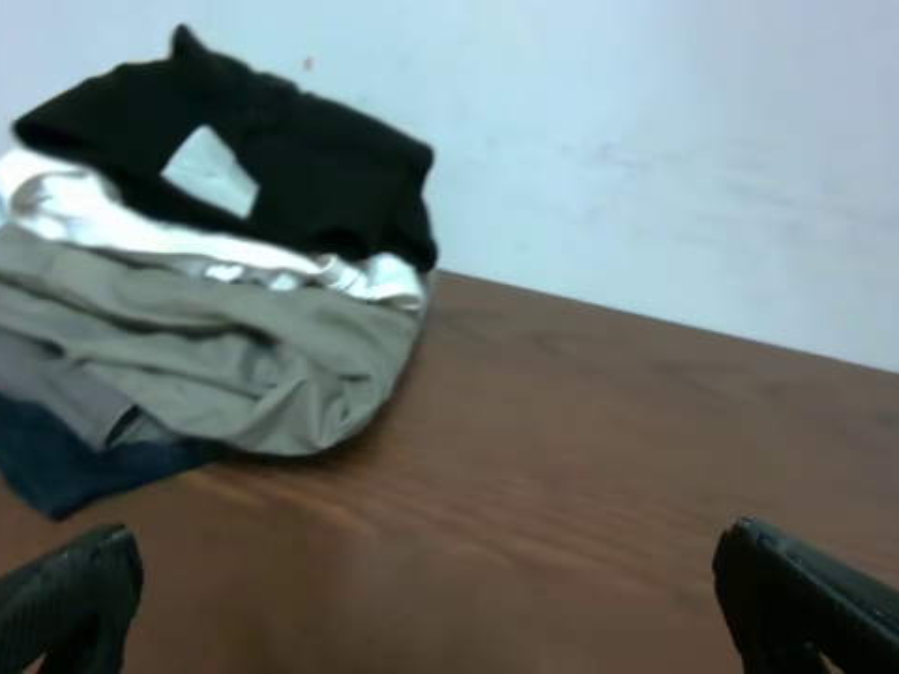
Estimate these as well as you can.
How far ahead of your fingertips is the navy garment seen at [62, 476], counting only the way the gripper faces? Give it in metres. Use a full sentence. Projected onto the approach axis, the distance from the fingertips to the navy garment seen at [62, 476] comes to 0.159m.
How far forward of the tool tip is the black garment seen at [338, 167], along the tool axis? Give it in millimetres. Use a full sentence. The approach-axis offset between the TCP and the black garment seen at [338, 167] is 322mm.
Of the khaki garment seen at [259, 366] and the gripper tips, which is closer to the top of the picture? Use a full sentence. The khaki garment seen at [259, 366] is closer to the top edge than the gripper tips.
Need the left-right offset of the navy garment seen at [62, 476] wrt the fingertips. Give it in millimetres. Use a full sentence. The off-center distance of the navy garment seen at [62, 476] from the gripper centerline is 176mm to the left.
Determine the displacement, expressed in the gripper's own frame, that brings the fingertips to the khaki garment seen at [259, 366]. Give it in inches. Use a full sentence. Measured from the fingertips in the gripper's frame, the khaki garment seen at [259, 366] lies 3.3in to the left, 2.9in down and 7.6in forward.
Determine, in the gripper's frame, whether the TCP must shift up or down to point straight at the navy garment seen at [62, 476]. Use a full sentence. To aim directly at the navy garment seen at [62, 476], the end effector must shift, in its own frame, down.
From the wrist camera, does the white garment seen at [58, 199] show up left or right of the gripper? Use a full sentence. Relative to the gripper, the white garment seen at [58, 199] is on the left.
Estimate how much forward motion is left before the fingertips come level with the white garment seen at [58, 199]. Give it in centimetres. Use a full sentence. The forward offset of the white garment seen at [58, 199] from the gripper's fingertips along the approach axis is 25.3cm.
